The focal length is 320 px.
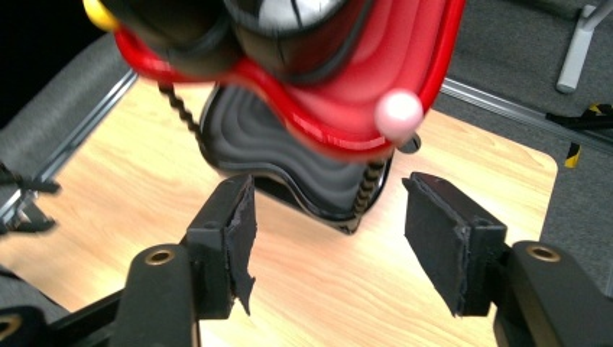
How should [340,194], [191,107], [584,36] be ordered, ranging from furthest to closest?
[584,36], [191,107], [340,194]

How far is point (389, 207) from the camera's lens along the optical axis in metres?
0.53

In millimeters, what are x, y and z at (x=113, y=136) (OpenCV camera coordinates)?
(-375, -71, 609)

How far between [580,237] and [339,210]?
1.23 meters

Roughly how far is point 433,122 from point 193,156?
0.45 m

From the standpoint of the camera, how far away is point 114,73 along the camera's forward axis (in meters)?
0.67

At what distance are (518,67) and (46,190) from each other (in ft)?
5.61

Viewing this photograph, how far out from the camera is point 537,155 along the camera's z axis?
540mm

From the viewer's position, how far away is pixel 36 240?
0.54m

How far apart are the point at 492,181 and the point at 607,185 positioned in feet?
3.64

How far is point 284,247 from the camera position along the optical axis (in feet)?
1.69

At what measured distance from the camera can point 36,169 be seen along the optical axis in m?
0.59

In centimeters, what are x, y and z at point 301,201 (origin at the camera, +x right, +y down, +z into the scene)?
(-0.6, 4.1, 45.1)

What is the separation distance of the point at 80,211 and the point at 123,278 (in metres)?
0.15

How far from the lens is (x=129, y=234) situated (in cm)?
53.5

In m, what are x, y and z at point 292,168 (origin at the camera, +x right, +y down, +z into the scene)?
(-0.019, -0.007, 0.465)

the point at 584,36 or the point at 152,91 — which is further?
the point at 584,36

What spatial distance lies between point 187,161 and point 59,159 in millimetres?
252

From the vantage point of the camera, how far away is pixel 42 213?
1.760ft

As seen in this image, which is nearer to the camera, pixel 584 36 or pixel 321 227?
pixel 321 227

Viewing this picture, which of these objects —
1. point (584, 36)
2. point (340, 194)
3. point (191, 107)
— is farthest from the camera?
point (584, 36)

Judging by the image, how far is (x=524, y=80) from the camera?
138.0cm
